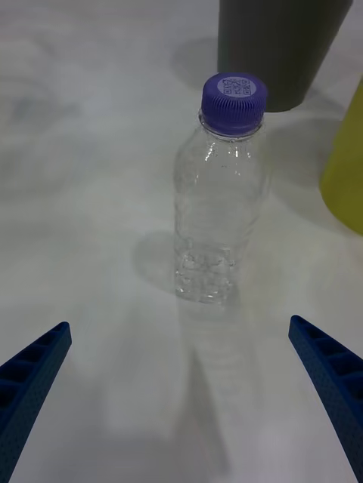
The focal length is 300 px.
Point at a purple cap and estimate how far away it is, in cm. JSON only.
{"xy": [231, 103], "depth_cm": 13.0}
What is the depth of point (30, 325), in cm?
27.1
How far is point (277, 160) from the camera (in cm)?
41.2
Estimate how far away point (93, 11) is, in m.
0.664
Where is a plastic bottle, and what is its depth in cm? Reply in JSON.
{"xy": [219, 183], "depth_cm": 16.2}
